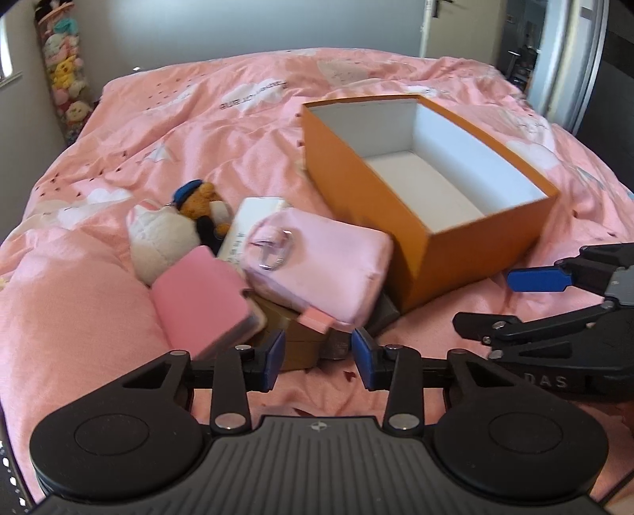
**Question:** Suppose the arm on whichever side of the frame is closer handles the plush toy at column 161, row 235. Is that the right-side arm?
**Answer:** no

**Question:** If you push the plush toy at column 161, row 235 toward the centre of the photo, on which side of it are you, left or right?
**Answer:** left

